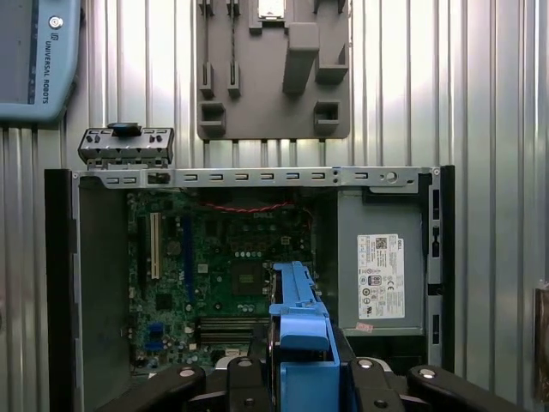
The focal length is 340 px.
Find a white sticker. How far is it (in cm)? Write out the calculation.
Pixel: (383, 275)
Opposite edges: (380, 234), (381, 318)
Span in pixels = sqrt((381 - 380)^2 + (318 - 234)^2) = 84 px
Physical span ≈ 7.7 cm
Depth = focal length * physical span / span in pixels = 340 * 7.7 / 84 = 31.2 cm
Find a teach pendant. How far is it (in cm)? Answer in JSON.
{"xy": [34, 51], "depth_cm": 42.9}
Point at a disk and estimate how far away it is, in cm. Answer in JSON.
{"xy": [298, 330], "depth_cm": 12.0}
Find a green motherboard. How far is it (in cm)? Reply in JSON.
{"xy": [223, 275], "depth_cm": 44.9}
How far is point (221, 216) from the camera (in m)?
0.45
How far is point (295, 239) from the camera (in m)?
0.45
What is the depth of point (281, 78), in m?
0.46
